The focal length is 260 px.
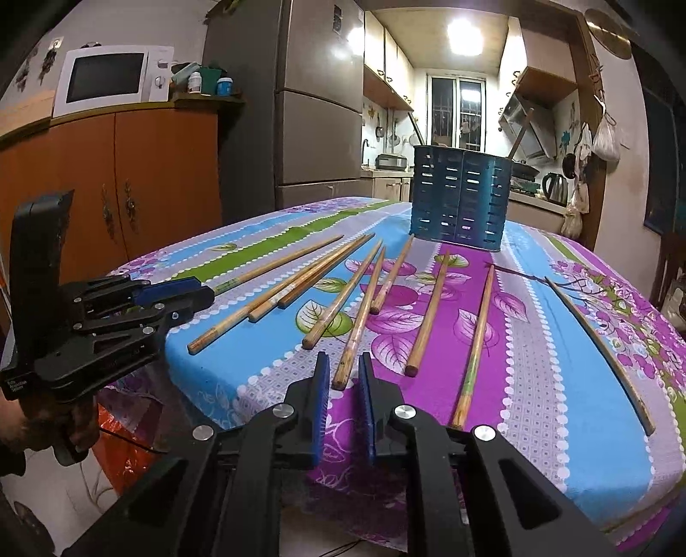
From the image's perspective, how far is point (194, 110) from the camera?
640mm

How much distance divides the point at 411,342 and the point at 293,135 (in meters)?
0.870

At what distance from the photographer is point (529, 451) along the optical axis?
77 mm

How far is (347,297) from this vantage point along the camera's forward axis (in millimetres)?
202

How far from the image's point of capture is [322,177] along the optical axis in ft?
3.222

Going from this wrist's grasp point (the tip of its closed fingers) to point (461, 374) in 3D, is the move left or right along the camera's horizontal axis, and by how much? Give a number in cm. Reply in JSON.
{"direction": "right", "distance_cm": 6.4}

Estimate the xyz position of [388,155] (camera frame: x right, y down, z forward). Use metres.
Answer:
(0.555, -1.620, 2.807)

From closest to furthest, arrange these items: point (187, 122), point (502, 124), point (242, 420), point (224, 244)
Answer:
point (242, 420), point (224, 244), point (187, 122), point (502, 124)

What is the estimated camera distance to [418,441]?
62mm

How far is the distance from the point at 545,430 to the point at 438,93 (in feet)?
12.548

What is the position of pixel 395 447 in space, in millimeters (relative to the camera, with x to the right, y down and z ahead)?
(15, 45, 65)

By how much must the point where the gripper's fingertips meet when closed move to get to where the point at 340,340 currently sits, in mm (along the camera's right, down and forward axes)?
(-2, -7, 26)

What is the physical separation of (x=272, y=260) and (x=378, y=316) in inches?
5.86

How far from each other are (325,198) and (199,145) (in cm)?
53.8

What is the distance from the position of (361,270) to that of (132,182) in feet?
2.523

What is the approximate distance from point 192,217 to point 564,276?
39.82 inches

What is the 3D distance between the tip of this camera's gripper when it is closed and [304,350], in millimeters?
29

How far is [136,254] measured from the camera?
0.632 metres

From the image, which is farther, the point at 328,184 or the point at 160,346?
the point at 328,184

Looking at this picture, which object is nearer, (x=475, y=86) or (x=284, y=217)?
(x=284, y=217)

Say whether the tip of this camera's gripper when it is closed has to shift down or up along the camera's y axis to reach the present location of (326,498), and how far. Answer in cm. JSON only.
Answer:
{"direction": "down", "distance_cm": 5.9}

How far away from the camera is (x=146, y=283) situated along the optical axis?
0.166 meters

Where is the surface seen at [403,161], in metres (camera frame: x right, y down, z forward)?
(0.741, -1.556, 2.818)

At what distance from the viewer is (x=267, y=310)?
7.16 inches

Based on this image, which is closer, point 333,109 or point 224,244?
point 224,244

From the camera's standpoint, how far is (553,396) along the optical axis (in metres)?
0.103

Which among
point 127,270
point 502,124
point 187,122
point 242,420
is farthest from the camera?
point 502,124
